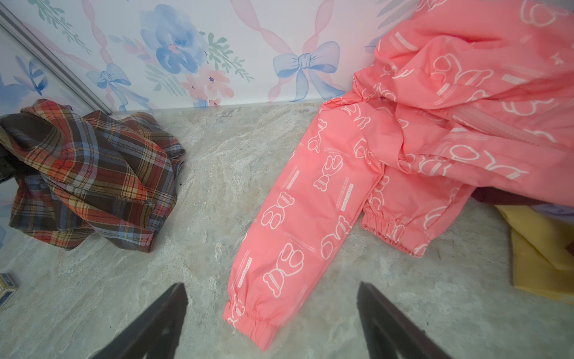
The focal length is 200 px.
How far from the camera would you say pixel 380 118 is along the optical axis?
12.80 inches

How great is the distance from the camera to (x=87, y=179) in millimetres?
293

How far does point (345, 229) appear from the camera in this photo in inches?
11.76

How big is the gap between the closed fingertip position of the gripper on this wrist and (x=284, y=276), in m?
0.189

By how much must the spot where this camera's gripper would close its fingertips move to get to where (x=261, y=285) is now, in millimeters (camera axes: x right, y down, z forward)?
(-12, 85, 178)

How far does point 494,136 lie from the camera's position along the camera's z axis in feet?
0.697

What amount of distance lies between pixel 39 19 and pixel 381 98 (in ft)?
2.609

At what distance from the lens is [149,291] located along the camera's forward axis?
33.0 centimetres

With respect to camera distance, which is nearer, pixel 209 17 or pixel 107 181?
pixel 107 181

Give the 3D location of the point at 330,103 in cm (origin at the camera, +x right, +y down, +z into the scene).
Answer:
(12.4, -15.1, 42.5)

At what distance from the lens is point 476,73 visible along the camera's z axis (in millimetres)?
235

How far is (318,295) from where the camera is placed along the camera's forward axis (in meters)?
0.276

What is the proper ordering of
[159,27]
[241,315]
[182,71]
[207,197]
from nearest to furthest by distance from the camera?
1. [241,315]
2. [207,197]
3. [159,27]
4. [182,71]

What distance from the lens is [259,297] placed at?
26.7 cm

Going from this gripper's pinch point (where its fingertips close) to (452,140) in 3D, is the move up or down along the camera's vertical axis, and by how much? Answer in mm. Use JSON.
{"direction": "up", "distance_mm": 93}

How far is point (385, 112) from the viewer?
0.330m

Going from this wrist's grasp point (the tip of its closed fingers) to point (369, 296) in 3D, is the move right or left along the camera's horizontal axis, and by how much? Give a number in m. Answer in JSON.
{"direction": "right", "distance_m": 0.042}

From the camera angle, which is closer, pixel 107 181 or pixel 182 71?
pixel 107 181

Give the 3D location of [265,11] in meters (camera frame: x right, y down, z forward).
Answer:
(-0.011, -0.296, 0.377)

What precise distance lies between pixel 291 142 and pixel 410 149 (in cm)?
21.2

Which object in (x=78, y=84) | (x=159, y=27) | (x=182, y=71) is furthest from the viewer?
(x=78, y=84)

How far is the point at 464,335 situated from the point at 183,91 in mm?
699

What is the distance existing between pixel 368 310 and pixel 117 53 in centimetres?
69.9

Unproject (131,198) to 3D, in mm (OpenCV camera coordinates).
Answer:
(-241, 31, 346)

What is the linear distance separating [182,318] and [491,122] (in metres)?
0.340

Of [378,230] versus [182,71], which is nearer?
[378,230]

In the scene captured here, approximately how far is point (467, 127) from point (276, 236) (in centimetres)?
27.9
